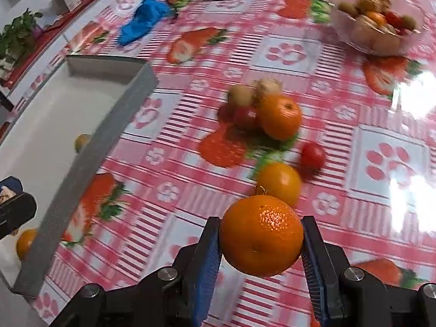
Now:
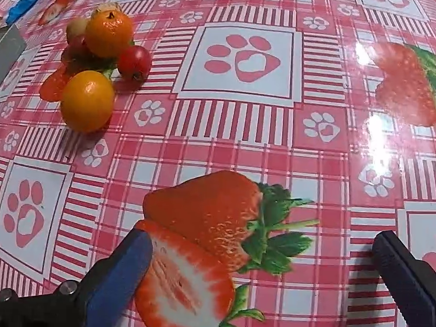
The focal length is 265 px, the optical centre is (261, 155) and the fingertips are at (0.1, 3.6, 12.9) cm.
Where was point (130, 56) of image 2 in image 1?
[309, 151]
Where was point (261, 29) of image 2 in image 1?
[402, 139]
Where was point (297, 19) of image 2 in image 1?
[426, 132]
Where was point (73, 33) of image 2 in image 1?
[236, 101]
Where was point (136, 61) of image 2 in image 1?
[316, 158]
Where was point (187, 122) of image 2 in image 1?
[357, 218]
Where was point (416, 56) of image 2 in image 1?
out of view
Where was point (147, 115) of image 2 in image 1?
[324, 205]
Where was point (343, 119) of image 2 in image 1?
out of view
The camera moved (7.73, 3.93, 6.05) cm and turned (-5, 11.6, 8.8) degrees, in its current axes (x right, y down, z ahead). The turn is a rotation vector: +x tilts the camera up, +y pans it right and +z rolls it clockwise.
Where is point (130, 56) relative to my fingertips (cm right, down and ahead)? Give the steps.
Same point in image 1: (309, 151)
Lens distortion: too large to triangulate
Depth by eye ≈ 13.8 cm
Right of the camera ≈ -7.9 cm
Down from the camera ≈ -6.0 cm
Offset = (right, down, depth) − fingertips = (-7.9, -6.0, 13.8) − (0.1, 3.6, 12.9) = (-8.0, -9.6, 0.9) cm
Between the fingers? no
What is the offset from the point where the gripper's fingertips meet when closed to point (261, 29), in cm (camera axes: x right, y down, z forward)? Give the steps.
Same point in image 1: (402, 139)
Lens distortion: too large to triangulate
Depth by eye ≈ 17.4 cm
Right of the camera ≈ 0.0 cm
Down from the camera ≈ -9.0 cm
Offset = (right, down, depth) − fingertips = (0.0, -9.0, 17.4) − (0.1, 3.6, 12.9) = (-0.1, -12.6, 4.5) cm
Between the fingers? no
